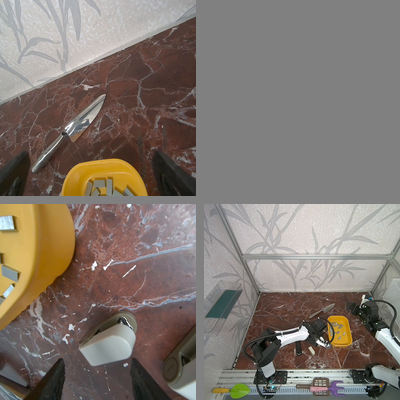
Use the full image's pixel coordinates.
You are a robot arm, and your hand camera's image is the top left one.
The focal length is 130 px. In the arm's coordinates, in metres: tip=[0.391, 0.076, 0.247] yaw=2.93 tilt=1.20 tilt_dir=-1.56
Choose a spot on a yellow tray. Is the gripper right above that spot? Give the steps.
Yellow tray: pixel (101, 163)
Going straight down, the gripper lands at: (138, 176)
Gap right in the picture ~ -0.066 m
Gap up in the picture ~ 0.022 m
Picture right, in the arm's axes = (cos(yaw), sin(yaw)) = (cos(2.93), sin(2.93)) = (-0.978, 0.210)
Picture up, in the arm's axes = (-sin(yaw), cos(yaw)) = (-0.210, -0.978)
Move = gap right * picture right + gap up * picture up = -0.066 * (-0.978, 0.210) + 0.022 * (-0.210, -0.978) = (0.060, -0.035) m
Goal = tip + move = (0.391, 0.076) + (0.060, -0.035) = (0.451, 0.041) m
Distance to move = sqrt(0.060**2 + (-0.035)**2) = 0.069 m
Lined up (within 0.02 m)? 0.069 >= 0.02, so no
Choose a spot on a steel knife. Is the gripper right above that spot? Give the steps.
Steel knife: pixel (75, 126)
Going straight down, the gripper lands at: (138, 176)
Gap right in the picture ~ -0.156 m
Gap up in the picture ~ 0.123 m
Picture right, in the arm's axes = (cos(yaw), sin(yaw)) = (cos(2.93), sin(2.93)) = (-0.978, 0.210)
Picture up, in the arm's axes = (-sin(yaw), cos(yaw)) = (-0.210, -0.978)
Move = gap right * picture right + gap up * picture up = -0.156 * (-0.978, 0.210) + 0.123 * (-0.210, -0.978) = (0.127, -0.153) m
Goal = tip + move = (0.391, 0.076) + (0.127, -0.153) = (0.518, -0.077) m
Distance to move = sqrt(0.127**2 + (-0.153)**2) = 0.199 m
Lined up (within 0.02 m)? 0.199 >= 0.02, so no
